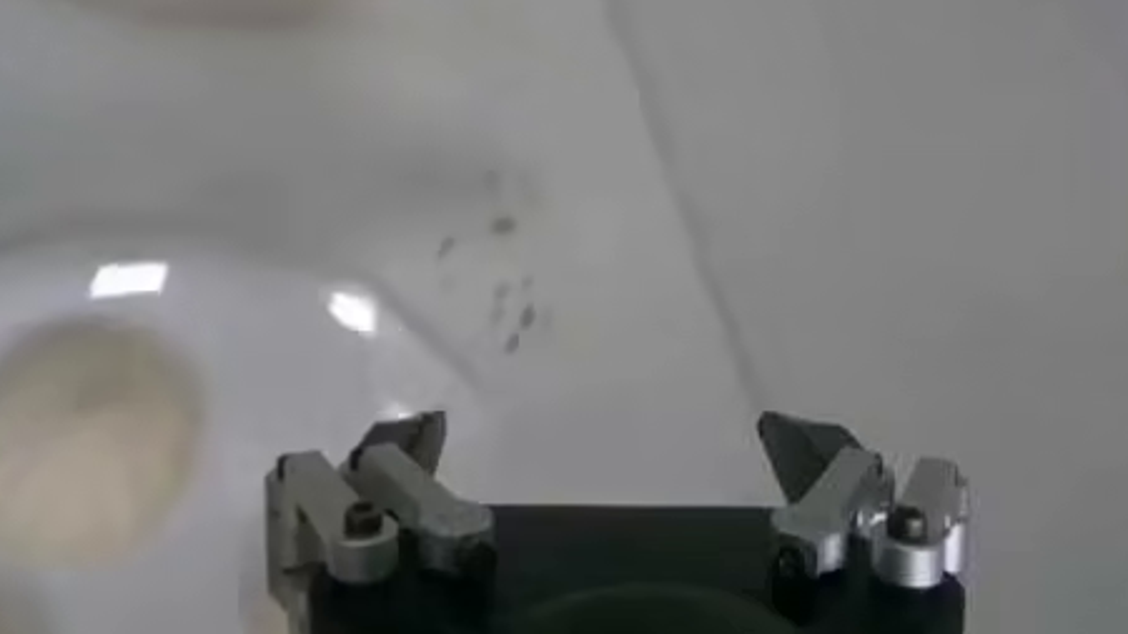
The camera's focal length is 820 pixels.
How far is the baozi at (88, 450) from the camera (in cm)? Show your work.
Real span ≈ 8.4 cm
Edge pixels: (4, 356), (155, 524)
Span in pixels = √((155 - 4)² + (524 - 356)²) = 226 px
Distance from the camera = focal length × real span / span in pixels = 820 × 8.4 / 226 = 30.5 cm
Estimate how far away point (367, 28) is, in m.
0.435
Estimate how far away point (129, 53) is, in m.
0.367
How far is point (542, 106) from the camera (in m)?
0.480
